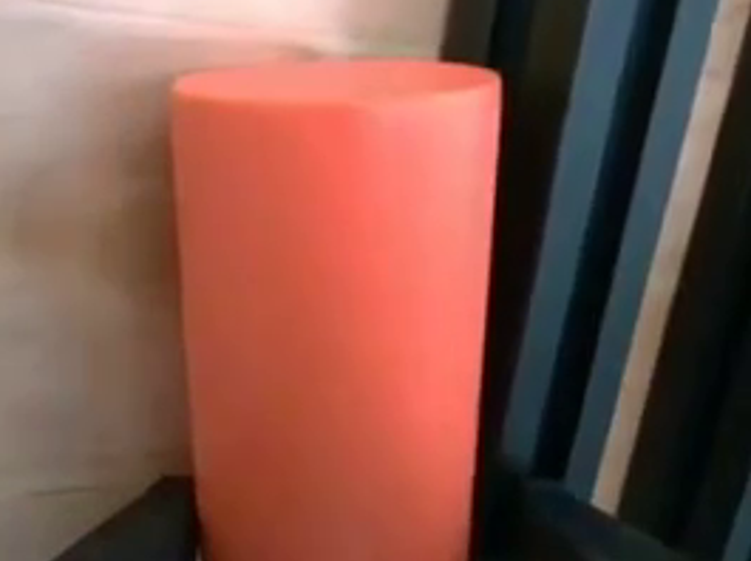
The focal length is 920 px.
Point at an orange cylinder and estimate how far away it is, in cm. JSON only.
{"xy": [338, 369], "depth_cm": 8.5}
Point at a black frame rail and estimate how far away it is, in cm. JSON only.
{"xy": [627, 182], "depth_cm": 11.2}
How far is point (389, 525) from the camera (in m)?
0.092
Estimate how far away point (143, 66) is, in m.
0.092
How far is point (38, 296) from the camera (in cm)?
9.5
